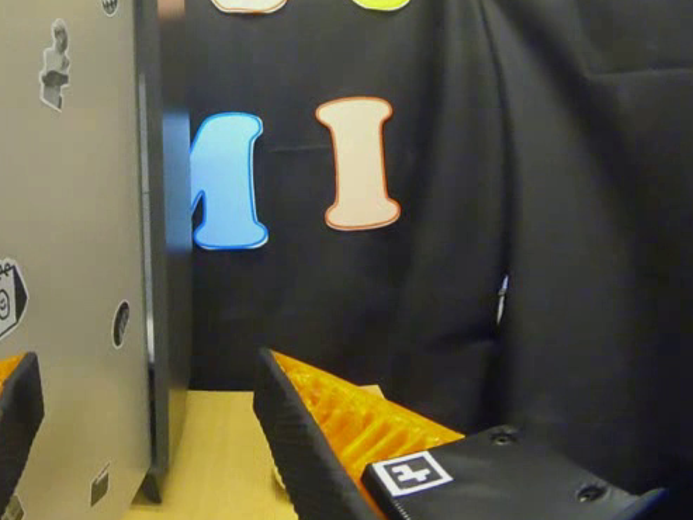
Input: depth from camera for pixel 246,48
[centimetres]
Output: It's 77.5 centimetres away.
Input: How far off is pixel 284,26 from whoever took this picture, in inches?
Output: It's about 31.0 inches away.
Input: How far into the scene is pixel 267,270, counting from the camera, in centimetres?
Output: The camera is 87.0 centimetres from pixel 267,270.
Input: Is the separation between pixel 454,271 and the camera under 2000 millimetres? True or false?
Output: true
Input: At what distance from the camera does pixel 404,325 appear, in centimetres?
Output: Pixel 404,325 sits about 95.9 centimetres away.
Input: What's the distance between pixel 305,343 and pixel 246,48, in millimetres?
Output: Roughly 687 millimetres in a straight line.
